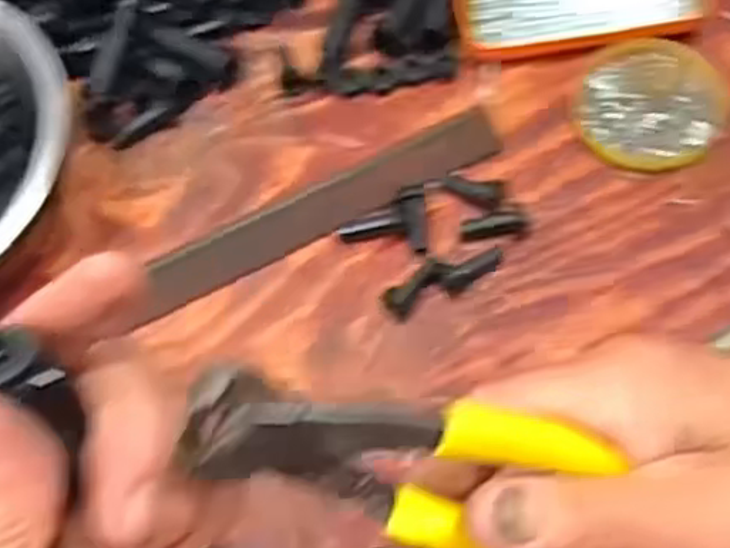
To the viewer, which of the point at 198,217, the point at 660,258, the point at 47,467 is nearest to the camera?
the point at 47,467

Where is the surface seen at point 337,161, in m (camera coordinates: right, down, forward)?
(-0.013, -0.064, 0.529)

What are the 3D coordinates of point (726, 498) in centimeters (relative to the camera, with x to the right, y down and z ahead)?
(8.5, 5.3, 20.6)

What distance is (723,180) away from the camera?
0.490 meters

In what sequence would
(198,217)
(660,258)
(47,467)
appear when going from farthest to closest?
(198,217) → (660,258) → (47,467)

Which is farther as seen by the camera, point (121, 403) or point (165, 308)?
point (165, 308)

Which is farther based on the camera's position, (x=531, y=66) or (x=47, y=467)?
(x=531, y=66)

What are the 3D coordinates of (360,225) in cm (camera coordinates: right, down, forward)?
(-0.1, -2.6, 50.5)

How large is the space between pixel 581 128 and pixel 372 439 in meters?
0.331

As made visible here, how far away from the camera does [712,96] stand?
50.5 cm

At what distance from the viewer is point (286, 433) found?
0.219m

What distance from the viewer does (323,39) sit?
56.5 cm

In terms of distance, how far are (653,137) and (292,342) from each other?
0.231 meters

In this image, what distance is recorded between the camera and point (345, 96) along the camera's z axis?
544mm

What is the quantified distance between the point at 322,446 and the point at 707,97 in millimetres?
379

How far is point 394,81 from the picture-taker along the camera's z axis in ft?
1.777

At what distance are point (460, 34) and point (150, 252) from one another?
0.219 meters

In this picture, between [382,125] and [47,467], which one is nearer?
[47,467]

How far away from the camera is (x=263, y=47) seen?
0.578 meters

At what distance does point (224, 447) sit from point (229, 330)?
0.911 feet

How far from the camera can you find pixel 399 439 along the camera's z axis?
0.222m

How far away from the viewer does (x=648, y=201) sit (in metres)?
0.489

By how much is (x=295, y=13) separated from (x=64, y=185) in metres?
0.172
